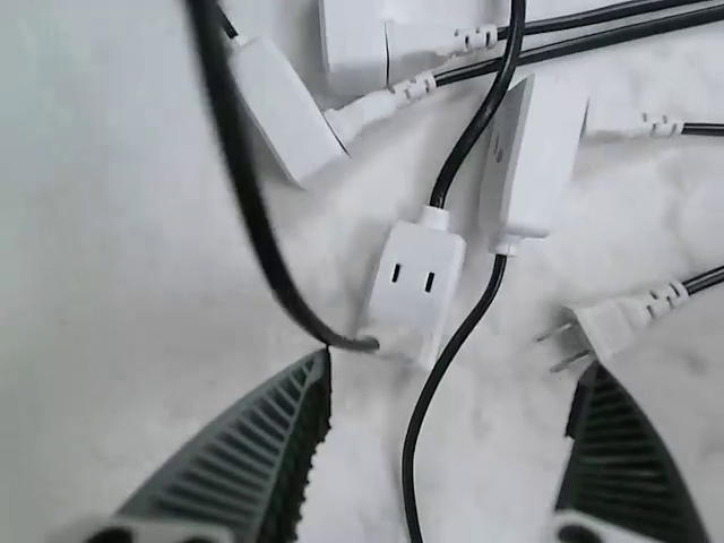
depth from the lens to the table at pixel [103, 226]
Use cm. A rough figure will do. 21
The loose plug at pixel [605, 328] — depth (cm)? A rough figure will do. 18
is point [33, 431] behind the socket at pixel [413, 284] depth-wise Yes
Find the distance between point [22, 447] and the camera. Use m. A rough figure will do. 0.22
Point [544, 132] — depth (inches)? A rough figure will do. 6
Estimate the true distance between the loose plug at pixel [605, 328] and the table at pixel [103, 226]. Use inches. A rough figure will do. 8
